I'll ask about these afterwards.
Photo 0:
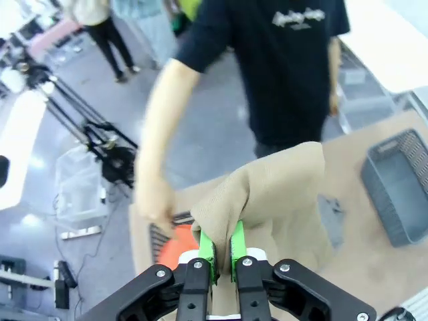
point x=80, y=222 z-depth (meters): 1.94
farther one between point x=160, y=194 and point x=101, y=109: point x=101, y=109
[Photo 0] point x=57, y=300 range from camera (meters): 1.54
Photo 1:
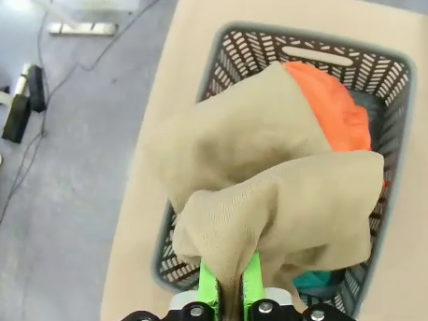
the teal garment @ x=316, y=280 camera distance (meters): 0.39
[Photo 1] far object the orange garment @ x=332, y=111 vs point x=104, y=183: point x=104, y=183
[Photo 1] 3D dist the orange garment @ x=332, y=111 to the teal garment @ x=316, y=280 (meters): 0.22
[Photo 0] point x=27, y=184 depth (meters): 2.42
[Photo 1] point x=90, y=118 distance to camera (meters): 1.59
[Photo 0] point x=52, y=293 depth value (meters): 1.64
